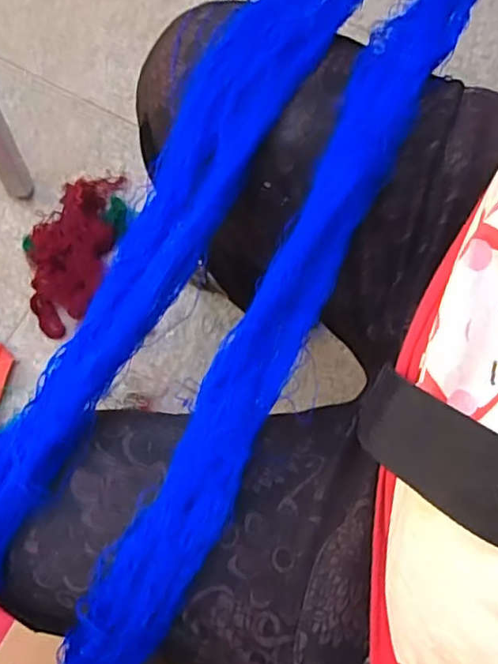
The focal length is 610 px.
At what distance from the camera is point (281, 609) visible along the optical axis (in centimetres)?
31.1

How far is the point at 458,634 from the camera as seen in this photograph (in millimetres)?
201

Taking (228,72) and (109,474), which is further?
(228,72)

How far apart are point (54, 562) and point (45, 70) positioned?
0.861 m

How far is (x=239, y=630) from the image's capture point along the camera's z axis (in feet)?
1.033

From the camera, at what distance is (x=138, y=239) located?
387 mm

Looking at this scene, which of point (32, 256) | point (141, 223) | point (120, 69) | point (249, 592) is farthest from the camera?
point (120, 69)

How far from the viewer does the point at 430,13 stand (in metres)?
0.408

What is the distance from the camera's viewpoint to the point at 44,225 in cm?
87.7

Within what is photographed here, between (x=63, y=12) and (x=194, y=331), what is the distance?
0.545 metres

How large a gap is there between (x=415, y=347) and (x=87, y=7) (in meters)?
0.887

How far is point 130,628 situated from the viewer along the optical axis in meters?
0.307

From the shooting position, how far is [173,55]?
40.5 cm

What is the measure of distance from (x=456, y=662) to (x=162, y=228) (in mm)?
280

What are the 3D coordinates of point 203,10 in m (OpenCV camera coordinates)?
(-0.028, -0.203, 0.411)

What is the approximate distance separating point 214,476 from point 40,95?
2.762ft

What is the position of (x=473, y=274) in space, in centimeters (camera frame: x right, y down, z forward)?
(8.5, -2.1, 23.2)

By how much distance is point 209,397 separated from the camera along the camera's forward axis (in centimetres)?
33.3

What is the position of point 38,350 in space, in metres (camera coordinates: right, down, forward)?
(-0.289, 0.028, 0.852)

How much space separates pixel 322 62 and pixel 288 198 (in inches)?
3.22

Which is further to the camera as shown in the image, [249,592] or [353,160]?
[353,160]

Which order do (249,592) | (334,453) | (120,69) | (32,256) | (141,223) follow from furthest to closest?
(120,69) > (32,256) > (141,223) > (334,453) > (249,592)

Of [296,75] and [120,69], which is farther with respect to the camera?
[120,69]
